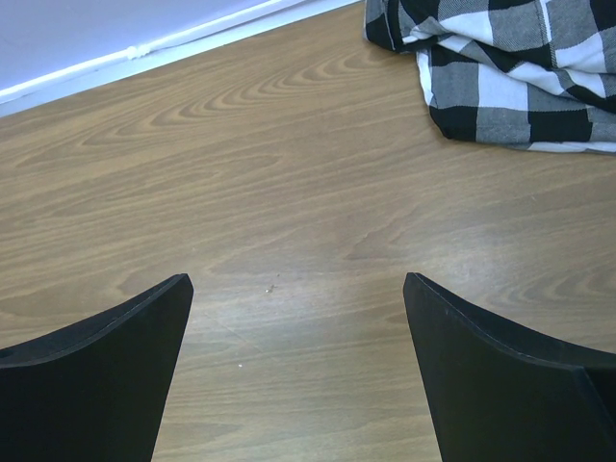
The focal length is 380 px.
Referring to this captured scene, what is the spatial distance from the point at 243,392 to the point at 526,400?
31.7cm

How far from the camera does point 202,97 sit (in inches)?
15.63

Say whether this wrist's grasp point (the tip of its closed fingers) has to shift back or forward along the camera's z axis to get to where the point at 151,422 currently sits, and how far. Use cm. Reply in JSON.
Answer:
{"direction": "back", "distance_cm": 3.6}

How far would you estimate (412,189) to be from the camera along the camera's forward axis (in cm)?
33.0

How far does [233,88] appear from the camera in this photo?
38.9cm

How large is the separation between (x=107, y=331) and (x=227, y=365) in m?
0.28

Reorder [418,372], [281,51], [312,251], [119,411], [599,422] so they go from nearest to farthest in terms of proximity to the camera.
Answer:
[599,422] → [119,411] → [418,372] → [312,251] → [281,51]

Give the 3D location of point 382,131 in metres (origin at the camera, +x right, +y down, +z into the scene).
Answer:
(0.065, -0.092, 0.343)

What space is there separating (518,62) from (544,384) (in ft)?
1.02

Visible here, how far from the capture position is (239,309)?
13.99 inches

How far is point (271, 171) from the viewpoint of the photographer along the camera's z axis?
36.6 centimetres

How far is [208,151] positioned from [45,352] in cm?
33.3

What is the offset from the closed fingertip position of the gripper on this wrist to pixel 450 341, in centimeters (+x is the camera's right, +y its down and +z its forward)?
(4.4, 0.9, -4.8)

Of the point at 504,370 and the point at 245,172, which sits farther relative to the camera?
the point at 245,172

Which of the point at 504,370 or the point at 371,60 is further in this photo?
the point at 371,60

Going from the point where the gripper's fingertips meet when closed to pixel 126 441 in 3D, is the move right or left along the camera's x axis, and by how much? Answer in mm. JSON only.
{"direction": "left", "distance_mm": 42}

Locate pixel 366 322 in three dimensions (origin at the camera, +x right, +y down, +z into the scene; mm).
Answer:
(48, 77, 325)

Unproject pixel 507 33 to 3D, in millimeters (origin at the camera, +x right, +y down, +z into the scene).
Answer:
(154, -156, 291)

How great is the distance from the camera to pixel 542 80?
0.965ft

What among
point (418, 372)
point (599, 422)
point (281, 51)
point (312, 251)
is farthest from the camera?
point (281, 51)

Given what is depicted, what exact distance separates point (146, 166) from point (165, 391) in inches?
13.02

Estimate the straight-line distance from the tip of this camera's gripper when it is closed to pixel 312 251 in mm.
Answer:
196

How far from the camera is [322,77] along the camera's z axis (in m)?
0.36

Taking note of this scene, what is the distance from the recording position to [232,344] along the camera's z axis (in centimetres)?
35.2

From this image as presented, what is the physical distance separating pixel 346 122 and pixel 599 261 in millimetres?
236

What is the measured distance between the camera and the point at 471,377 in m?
0.09

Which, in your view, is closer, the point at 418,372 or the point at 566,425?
the point at 566,425
